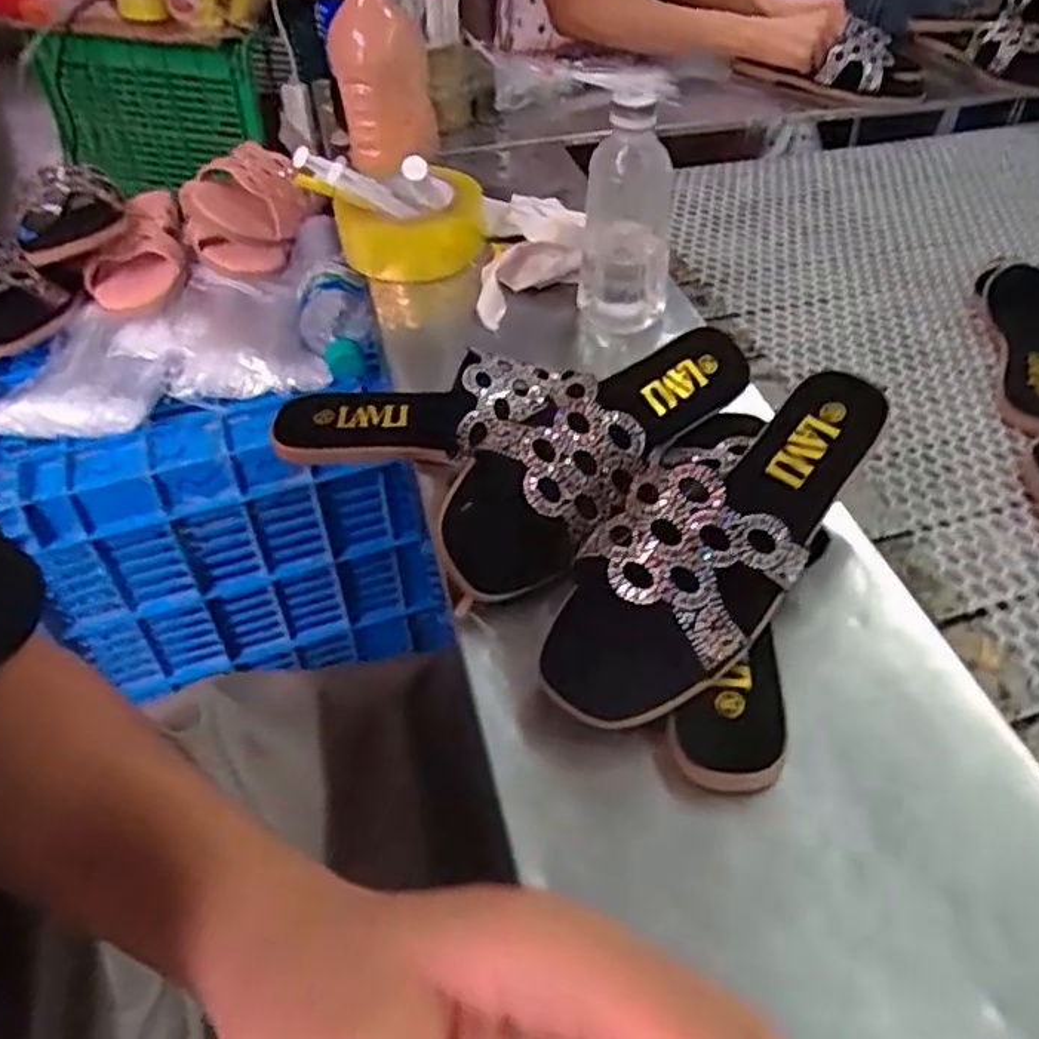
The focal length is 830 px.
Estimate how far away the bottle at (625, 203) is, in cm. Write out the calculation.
Edge pixels: (640, 68), (619, 337)
Actual size ≈ 20.0 cm
Size in the image = √((640 - 619)² + (337 - 68)²) = 270 px
Depth = focal length · actual size / size in the image = 830 · 20.0 / 270 = 61.5 cm
